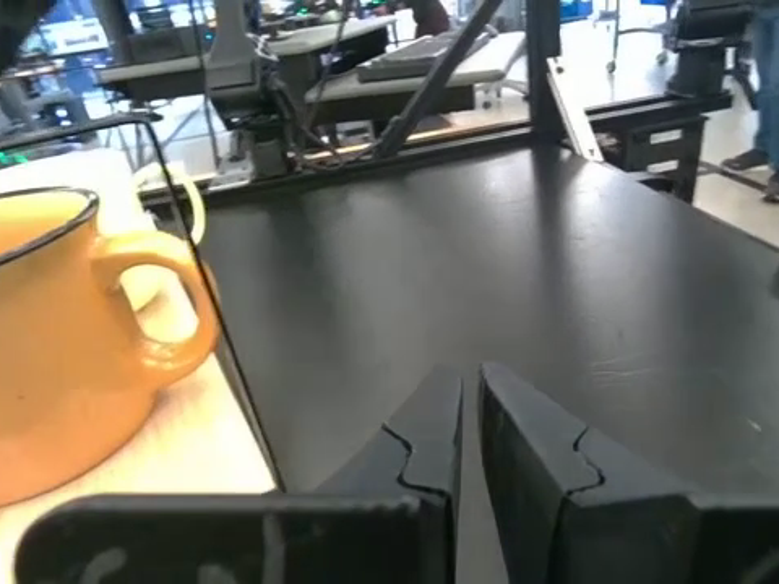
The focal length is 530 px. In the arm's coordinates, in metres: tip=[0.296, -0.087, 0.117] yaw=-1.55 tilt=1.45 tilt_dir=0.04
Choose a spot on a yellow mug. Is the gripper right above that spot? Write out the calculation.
Yellow mug: at (33, 367)
Going straight down, the gripper lands: below the picture
Offset right in the picture ≈ -0.156 m
Offset up in the picture ≈ 0.067 m
Picture right, in the arm's axes = (cos(yaw), sin(yaw)) = (cos(-1.55), sin(-1.55)) = (0.021, -1.000)
Picture up, in the arm's axes = (-sin(yaw), cos(yaw)) = (1.000, 0.021)
Move = offset right · picture right + offset up · picture up = -0.156 · (0.021, -1.000) + 0.067 · (1.000, 0.021) = (0.064, 0.157) m
Target = tip + move = (0.296, -0.087) + (0.064, 0.157) = (0.360, 0.070) m
Distance to move = √(0.064² + 0.157²) = 0.170 m
Lined up (within 0.02 m)? 0.170 ≥ 0.02, so no
